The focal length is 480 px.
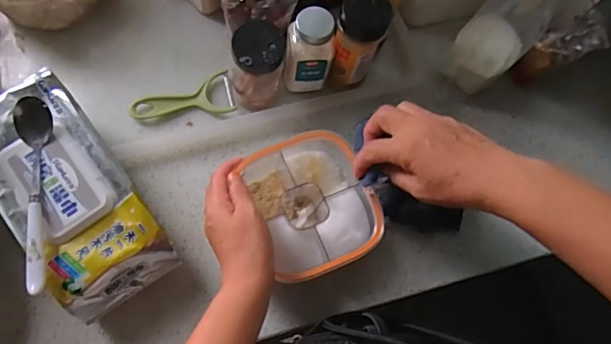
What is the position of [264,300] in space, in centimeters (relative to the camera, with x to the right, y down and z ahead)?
(-3.6, 11.1, 41.9)

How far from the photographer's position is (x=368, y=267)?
557 millimetres

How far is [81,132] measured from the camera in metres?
0.47

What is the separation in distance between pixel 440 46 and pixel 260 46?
0.897ft

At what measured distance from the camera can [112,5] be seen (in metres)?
0.63

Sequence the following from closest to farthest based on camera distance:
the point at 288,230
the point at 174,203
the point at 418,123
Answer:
the point at 418,123 → the point at 288,230 → the point at 174,203

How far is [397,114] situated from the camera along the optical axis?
0.43 m

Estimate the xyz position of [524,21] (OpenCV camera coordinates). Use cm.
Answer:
(25.2, -17.4, 57.1)

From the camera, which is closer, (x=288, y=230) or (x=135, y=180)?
(x=288, y=230)

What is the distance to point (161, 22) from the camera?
629 mm

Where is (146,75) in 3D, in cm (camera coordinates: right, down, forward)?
(-20.5, -12.4, 59.9)

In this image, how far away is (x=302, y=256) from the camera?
491mm

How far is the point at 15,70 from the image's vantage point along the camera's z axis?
573 mm

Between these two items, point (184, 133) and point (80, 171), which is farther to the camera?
point (184, 133)

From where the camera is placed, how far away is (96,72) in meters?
0.59

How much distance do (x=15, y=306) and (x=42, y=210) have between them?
13.7 centimetres

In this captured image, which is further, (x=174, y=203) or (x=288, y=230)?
(x=174, y=203)

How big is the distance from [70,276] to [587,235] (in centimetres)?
42.1

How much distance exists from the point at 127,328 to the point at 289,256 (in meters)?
0.19

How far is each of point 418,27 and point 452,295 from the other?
49.2cm

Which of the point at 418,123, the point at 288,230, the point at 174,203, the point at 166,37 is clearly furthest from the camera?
the point at 166,37

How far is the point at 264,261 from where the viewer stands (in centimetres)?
42.1
